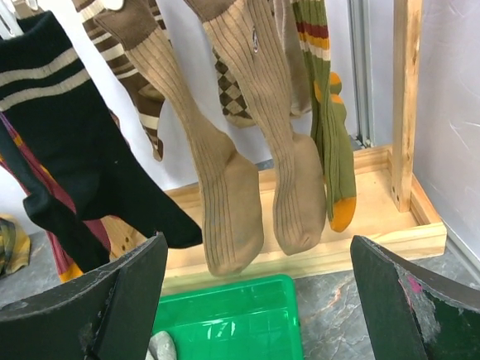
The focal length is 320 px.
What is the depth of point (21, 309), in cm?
7.1
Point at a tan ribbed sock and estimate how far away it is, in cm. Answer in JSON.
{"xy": [228, 180], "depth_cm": 31.9}
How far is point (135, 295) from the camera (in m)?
0.111
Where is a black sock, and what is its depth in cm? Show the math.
Position in the image: (52, 103)
Edges: (50, 172), (117, 127)
Apparent span = √((117 - 50)² + (172 - 127)²) = 81 px
Real span ≈ 7.0 cm
Depth = focal length × real span / apparent span = 320 × 7.0 / 81 = 27.7 cm
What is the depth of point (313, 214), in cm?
37.3
